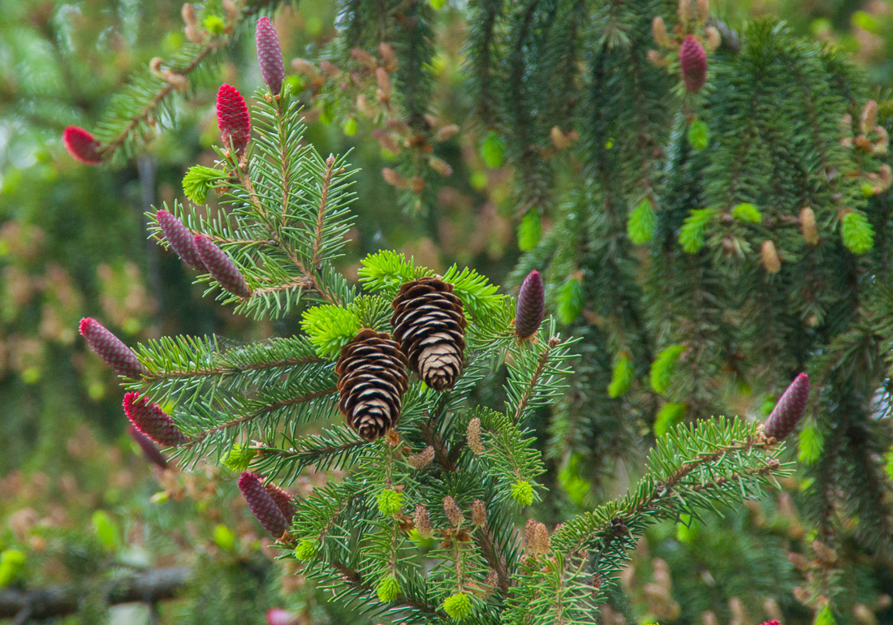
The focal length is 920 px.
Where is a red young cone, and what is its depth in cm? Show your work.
Location: (269, 54)
Edges: (262, 17), (276, 92)
Span in pixels = √((276 - 262)² + (92 - 17)²) = 76 px
Actual span ≈ 4.4 cm
Distance from the camera = focal length · actual span / span in pixels = 920 · 4.4 / 76 = 53.3 cm
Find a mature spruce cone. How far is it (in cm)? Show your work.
Location: (372, 382)
Edges: (371, 439), (372, 329)
Span in pixels = √((372 - 371)² + (439 - 329)²) = 110 px
Actual span ≈ 5.6 cm
Distance from the camera = focal length · actual span / span in pixels = 920 · 5.6 / 110 = 46.8 cm
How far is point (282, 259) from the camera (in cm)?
53.9
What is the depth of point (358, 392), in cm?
46.9
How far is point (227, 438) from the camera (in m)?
0.50
